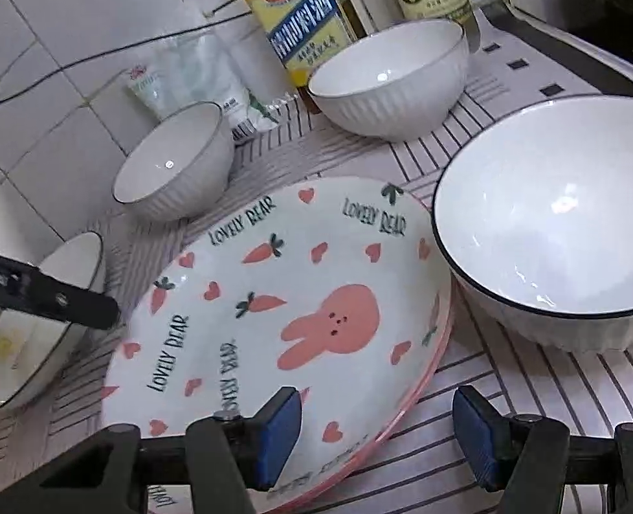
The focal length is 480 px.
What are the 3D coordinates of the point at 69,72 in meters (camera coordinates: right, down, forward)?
(-0.277, -0.203, 0.453)

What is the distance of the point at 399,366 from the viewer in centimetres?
20.4

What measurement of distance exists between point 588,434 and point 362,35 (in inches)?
14.82

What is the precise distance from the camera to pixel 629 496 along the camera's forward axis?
55 mm

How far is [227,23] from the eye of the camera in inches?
17.69

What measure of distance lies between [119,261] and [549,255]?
1.272 ft

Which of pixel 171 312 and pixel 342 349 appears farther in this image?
pixel 171 312

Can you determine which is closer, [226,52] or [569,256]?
[569,256]

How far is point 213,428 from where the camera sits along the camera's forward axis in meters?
0.09

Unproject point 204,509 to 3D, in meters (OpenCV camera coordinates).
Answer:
(-0.018, 0.036, 0.063)

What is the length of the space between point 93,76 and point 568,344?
0.51 m

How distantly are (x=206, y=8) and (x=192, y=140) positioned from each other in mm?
143

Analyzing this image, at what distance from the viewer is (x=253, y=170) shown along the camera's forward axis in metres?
0.42

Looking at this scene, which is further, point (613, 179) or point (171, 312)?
point (171, 312)

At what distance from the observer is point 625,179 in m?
0.17

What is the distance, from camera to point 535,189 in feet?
0.64

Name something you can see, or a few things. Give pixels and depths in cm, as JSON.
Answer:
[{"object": "large bowl", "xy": [588, 222], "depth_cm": 18.8}]

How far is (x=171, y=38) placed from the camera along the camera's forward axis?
425 mm
